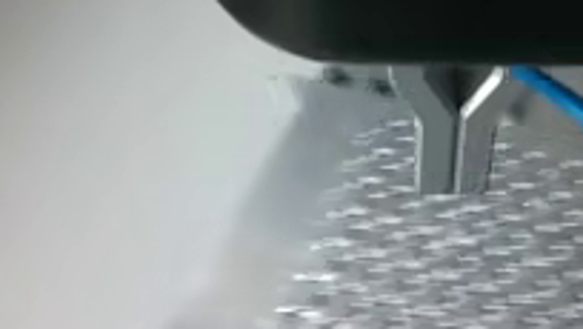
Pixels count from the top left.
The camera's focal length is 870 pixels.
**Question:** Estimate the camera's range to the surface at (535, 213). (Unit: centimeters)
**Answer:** The camera is separated from the surface at (535, 213) by 42.1 cm.

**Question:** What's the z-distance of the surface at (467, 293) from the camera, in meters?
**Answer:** Along the camera's viewing axis, the surface at (467, 293) is 0.407 m out.

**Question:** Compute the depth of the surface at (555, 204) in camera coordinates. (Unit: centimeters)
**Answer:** The camera sees the surface at (555, 204) at a depth of 42.0 cm.

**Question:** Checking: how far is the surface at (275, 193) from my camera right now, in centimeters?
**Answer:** Relative to the camera, the surface at (275, 193) sits at a depth of 48.1 cm.

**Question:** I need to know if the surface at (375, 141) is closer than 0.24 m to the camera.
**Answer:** Nope

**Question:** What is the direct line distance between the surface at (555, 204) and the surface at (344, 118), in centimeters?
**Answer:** Going straight from the surface at (555, 204) to the surface at (344, 118) covers 13.5 cm.

